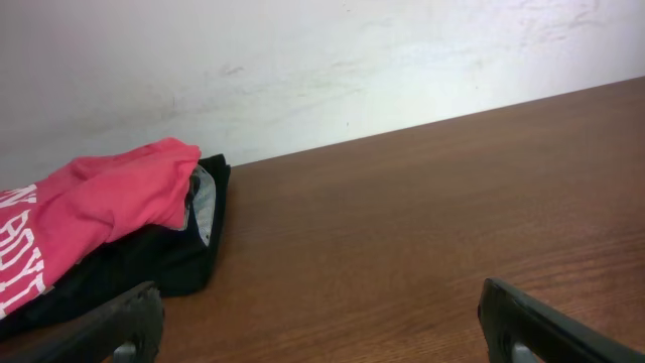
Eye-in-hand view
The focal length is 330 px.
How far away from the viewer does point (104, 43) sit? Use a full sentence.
Looking through the camera, point (104, 43) is about 19.8 in away.
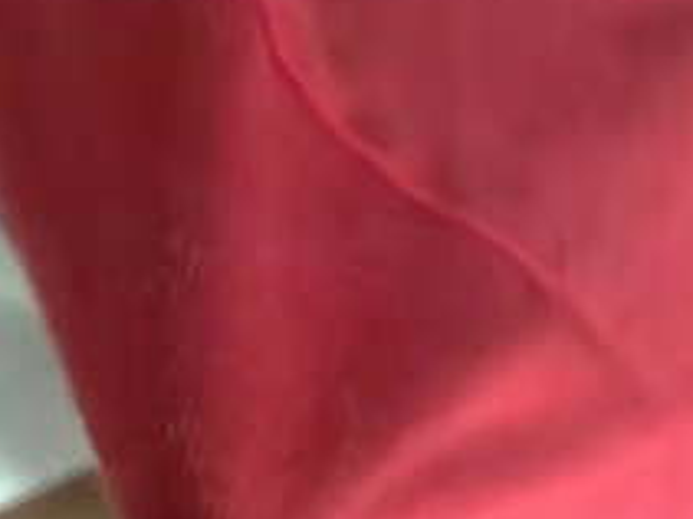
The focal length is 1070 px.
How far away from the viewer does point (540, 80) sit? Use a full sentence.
Looking through the camera, point (540, 80) is about 7.5 in away.
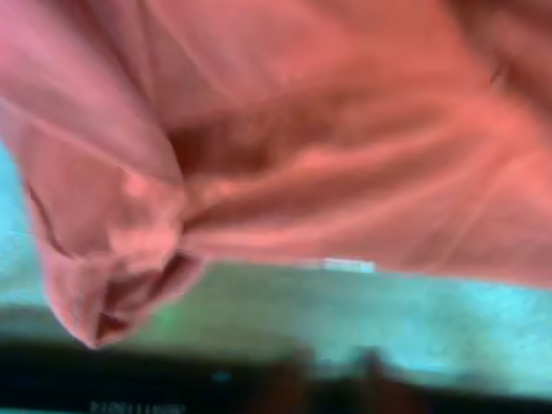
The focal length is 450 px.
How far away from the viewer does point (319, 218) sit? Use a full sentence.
Looking through the camera, point (319, 218) is about 7.7 in away.
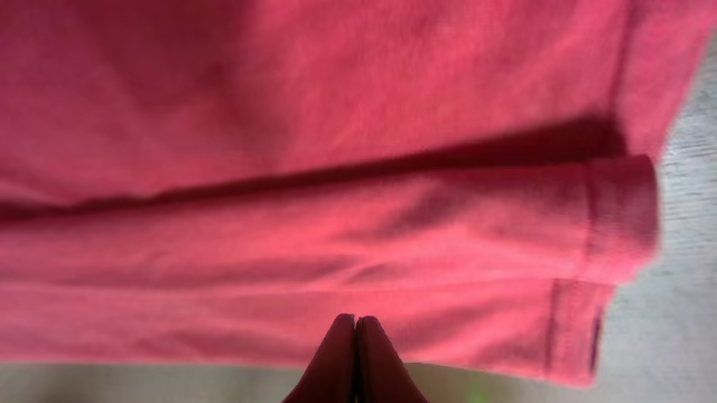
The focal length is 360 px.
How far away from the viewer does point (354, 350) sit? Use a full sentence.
Looking through the camera, point (354, 350) is about 2.9 in away.
